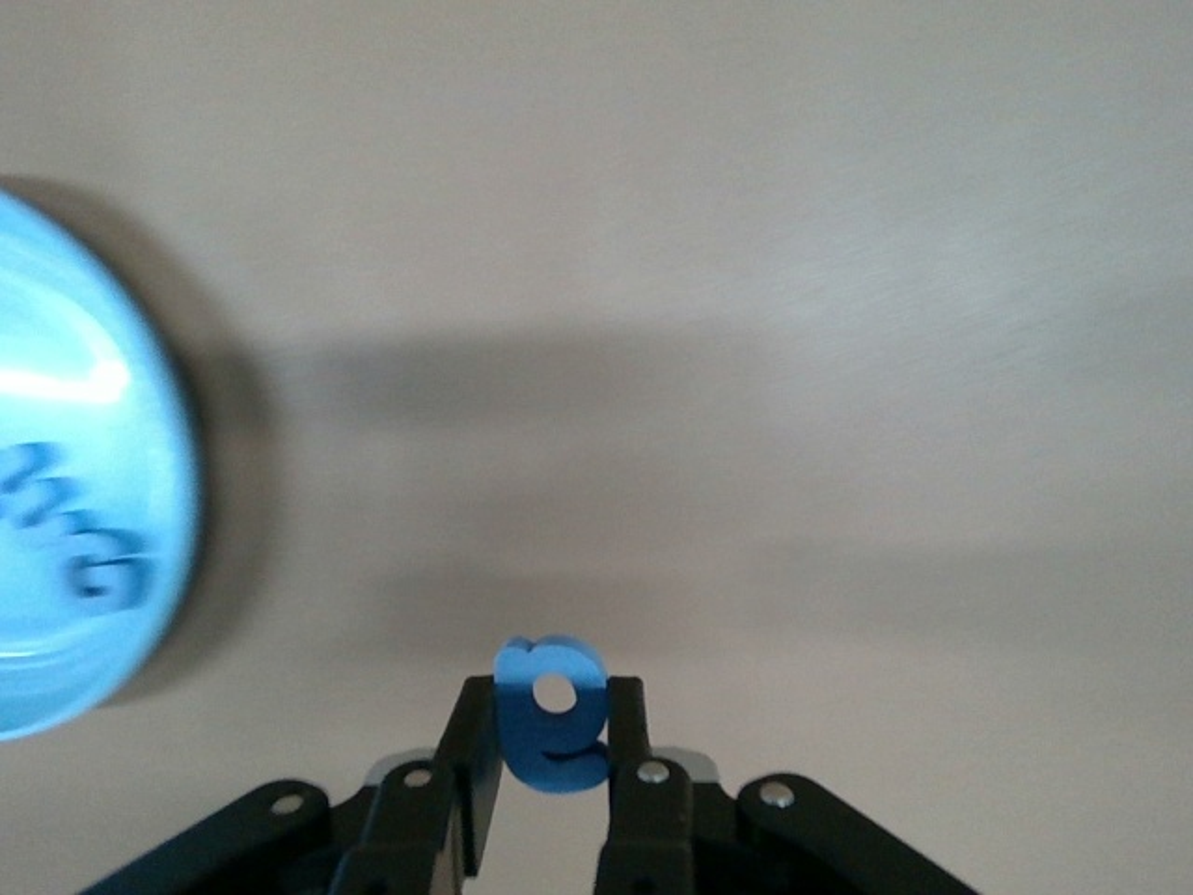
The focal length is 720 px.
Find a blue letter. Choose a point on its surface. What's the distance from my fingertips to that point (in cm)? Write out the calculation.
Where the fingertips would meet: at (552, 713), depth ≈ 16.4 cm
Blue letter: at (552, 737), depth ≈ 14.0 cm
Forward = object depth − fingertip depth = 14.0 − 16.4 = -2.4 cm
Right of the fingertips ≈ 0.2 cm
Down from the fingertips ≈ -0.4 cm
Straight-line distance = √(forward² + right² + down²) = √((-2.4)² + 0.2² + (-0.4)²) = 2.4 cm
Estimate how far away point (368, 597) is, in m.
0.26
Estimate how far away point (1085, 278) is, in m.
0.22
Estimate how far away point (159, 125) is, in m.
0.24
